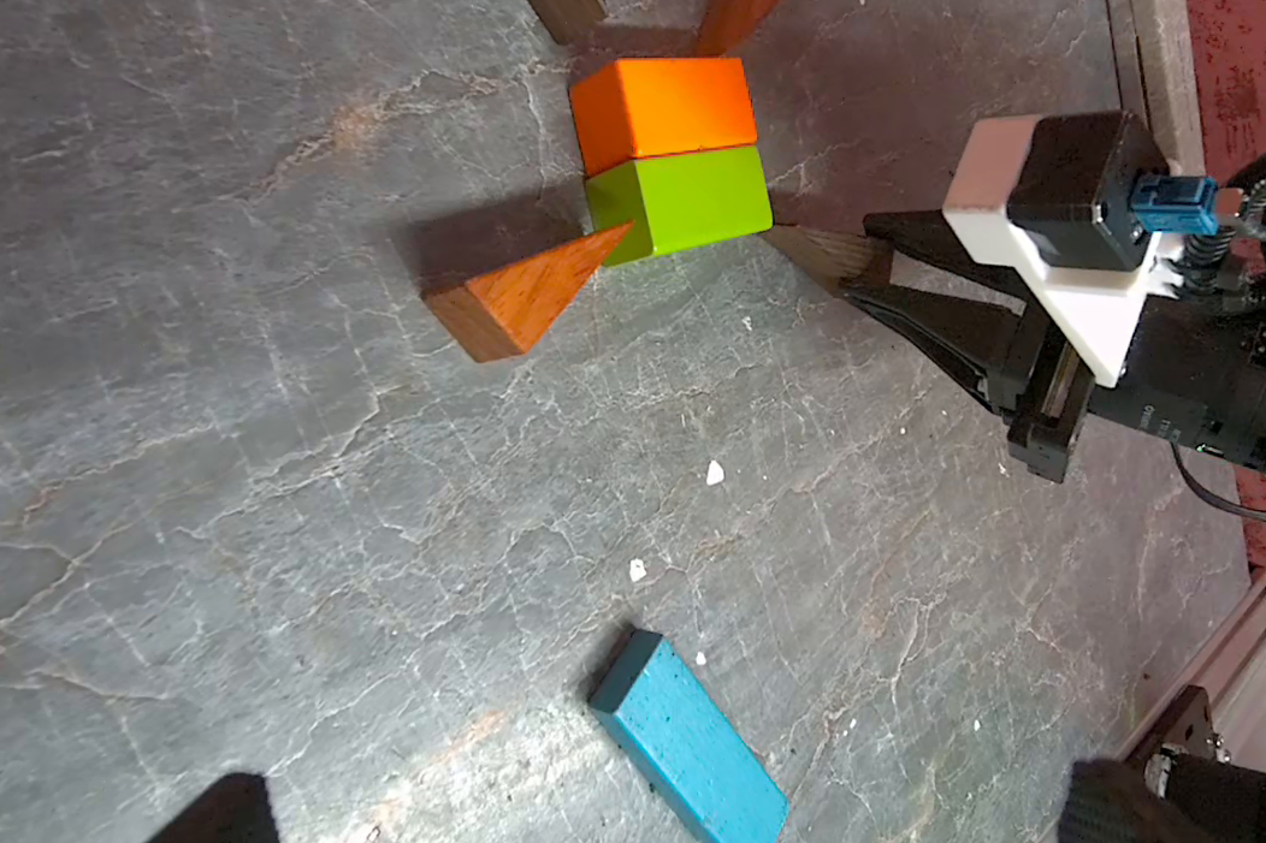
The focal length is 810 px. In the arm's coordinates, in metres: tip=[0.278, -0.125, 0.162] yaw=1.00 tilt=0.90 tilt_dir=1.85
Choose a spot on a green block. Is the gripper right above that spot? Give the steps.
Green block: pixel (691, 200)
Going straight down, the gripper lands at: (293, 633)
Error right in the picture: about 0.111 m
Error up in the picture: about 0.125 m
Picture right, in the arm's axes = (cos(yaw), sin(yaw)) = (cos(1.00), sin(1.00)) = (0.540, 0.841)
Picture up, in the arm's axes = (-sin(yaw), cos(yaw)) = (-0.841, 0.540)
Move = error right * picture right + error up * picture up = 0.111 * (0.540, 0.841) + 0.125 * (-0.841, 0.540) = (-0.045, 0.161) m
Target = tip + move = (0.278, -0.125) + (-0.045, 0.161) = (0.233, 0.036) m
Distance to move = sqrt((-0.045)^2 + 0.161^2) = 0.167 m
Lined up (within 0.02 m)? 0.167 >= 0.02, so no
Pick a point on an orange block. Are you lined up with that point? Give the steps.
Orange block: pixel (650, 105)
Going straight down, the gripper lands at: (293, 633)
Error right in the picture: about 0.092 m
Error up in the picture: about 0.151 m
Picture right, in the arm's axes = (cos(yaw), sin(yaw)) = (cos(1.00), sin(1.00)) = (0.540, 0.841)
Picture up, in the arm's axes = (-sin(yaw), cos(yaw)) = (-0.841, 0.540)
Move = error right * picture right + error up * picture up = 0.092 * (0.540, 0.841) + 0.151 * (-0.841, 0.540) = (-0.077, 0.159) m
Target = tip + move = (0.278, -0.125) + (-0.077, 0.159) = (0.201, 0.034) m
Distance to move = sqrt((-0.077)^2 + 0.159^2) = 0.177 m
Lined up (within 0.02 m)? 0.177 >= 0.02, so no
